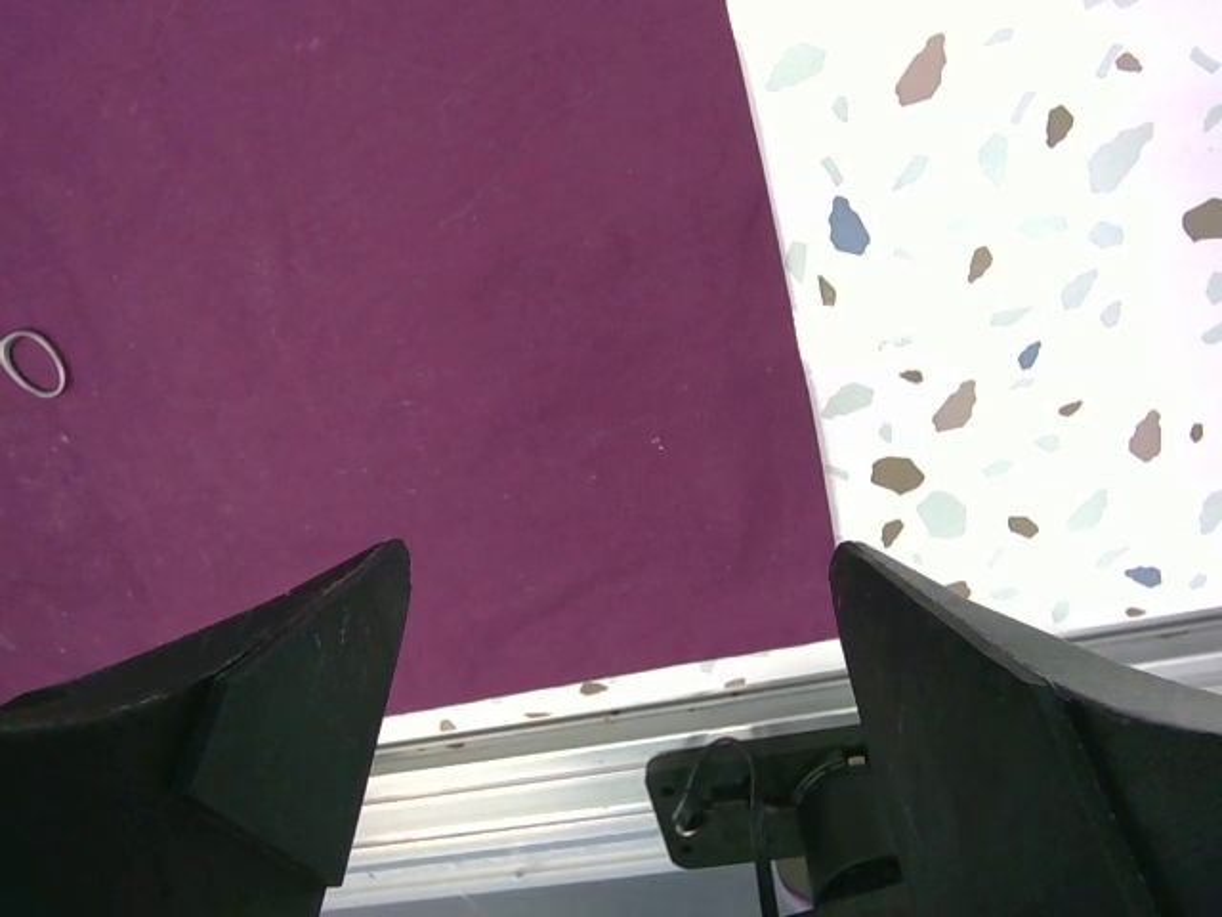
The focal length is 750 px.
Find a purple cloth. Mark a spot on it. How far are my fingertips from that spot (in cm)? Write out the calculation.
Where the fingertips would meet: pixel (619, 561), depth ≈ 14.9 cm
Purple cloth: pixel (422, 272), depth ≈ 28.1 cm
Forward = object depth - fingertip depth = 28.1 - 14.9 = 13.2 cm
Right of the fingertips ≈ -7.5 cm
Down from the fingertips ≈ -9.2 cm
Straight-line distance = √(forward² + right² + down²) = √(13.2² + (-7.5)² + (-9.2)²) = 17.8 cm
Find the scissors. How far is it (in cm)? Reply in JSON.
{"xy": [10, 339], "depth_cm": 30.3}
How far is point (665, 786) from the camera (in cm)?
36.4
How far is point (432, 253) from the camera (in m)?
0.278
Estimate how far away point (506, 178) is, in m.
0.266
